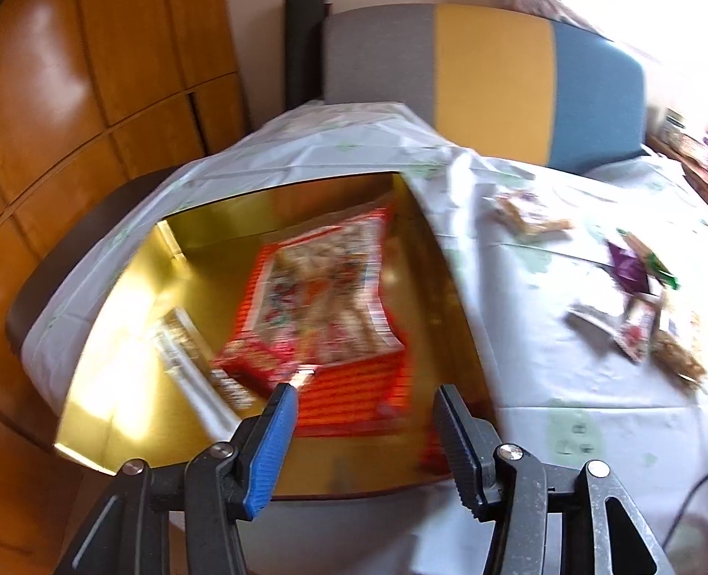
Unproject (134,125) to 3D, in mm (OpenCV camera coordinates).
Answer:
(-690, -521, 710)

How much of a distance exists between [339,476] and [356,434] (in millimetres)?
28

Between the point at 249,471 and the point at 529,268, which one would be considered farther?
the point at 529,268

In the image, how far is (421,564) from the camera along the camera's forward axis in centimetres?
11.1

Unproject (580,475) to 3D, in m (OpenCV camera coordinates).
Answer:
(0.062, 0.050, 0.057)

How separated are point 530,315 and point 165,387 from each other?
11.41 inches

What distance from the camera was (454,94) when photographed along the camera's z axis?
797 mm

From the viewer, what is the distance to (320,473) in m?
0.151

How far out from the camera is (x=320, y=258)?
25.4 centimetres

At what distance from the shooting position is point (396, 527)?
0.128 m

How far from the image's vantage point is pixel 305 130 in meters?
0.634

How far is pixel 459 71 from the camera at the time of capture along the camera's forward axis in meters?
0.750

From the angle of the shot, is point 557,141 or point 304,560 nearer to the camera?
point 304,560

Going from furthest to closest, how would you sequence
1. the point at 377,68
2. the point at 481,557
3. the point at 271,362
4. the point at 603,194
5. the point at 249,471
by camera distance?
1. the point at 377,68
2. the point at 603,194
3. the point at 271,362
4. the point at 481,557
5. the point at 249,471

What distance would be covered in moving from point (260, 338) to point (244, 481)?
0.537 ft

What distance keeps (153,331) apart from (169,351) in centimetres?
4.6

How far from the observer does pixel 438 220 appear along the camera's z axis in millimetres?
310

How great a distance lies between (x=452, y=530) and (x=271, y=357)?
14.9 cm

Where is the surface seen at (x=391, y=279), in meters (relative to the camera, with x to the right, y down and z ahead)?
(0.031, -0.007, 0.257)

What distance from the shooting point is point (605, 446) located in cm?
13.1

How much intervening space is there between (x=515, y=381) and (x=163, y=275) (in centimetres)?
34.9

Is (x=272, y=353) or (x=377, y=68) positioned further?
(x=377, y=68)

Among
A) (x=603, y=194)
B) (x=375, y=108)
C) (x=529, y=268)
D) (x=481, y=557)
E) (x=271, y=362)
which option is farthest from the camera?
(x=375, y=108)
